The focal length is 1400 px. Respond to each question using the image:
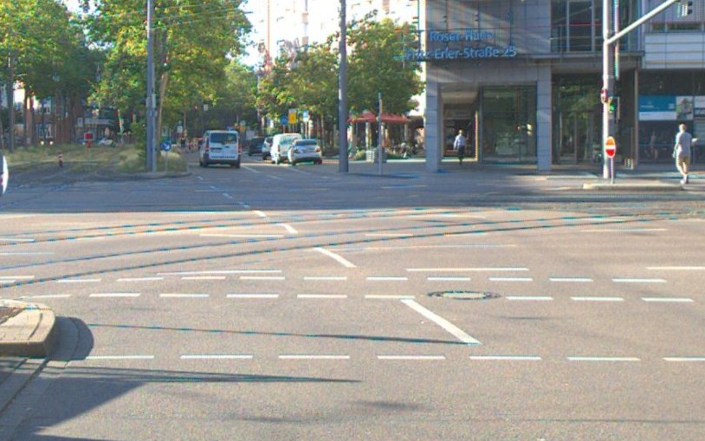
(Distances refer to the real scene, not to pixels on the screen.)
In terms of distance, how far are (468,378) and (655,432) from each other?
1819 millimetres

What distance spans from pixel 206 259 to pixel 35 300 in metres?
5.08

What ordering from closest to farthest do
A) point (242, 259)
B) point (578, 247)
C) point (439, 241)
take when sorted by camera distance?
1. point (242, 259)
2. point (578, 247)
3. point (439, 241)

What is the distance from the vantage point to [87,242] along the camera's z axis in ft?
69.9

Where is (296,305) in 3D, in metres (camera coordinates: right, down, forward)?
(-0.53, 0.76, 13.24)

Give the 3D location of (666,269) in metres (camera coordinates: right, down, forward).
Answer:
(3.81, 0.55, 17.23)

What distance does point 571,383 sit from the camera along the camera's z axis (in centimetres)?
915

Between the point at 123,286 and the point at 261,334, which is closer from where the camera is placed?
the point at 261,334

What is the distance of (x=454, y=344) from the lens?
427 inches

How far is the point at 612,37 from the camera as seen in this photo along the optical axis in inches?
2301

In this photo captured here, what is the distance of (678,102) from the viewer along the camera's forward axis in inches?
2480

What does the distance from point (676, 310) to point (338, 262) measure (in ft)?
18.4

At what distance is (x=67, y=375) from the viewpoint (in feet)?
31.0

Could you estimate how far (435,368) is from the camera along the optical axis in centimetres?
969

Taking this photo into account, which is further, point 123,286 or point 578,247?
point 578,247

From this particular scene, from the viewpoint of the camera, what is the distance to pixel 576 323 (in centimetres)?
1217

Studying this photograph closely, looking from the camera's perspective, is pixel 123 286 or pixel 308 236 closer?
pixel 123 286

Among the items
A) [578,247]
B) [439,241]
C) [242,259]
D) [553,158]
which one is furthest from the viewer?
[553,158]

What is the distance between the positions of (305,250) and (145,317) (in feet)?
25.5

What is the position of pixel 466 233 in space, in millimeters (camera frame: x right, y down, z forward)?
(1886, 202, 23386)

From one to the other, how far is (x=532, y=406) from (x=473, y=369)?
4.22 ft

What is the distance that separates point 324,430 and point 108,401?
1504mm

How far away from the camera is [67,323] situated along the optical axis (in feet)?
38.9
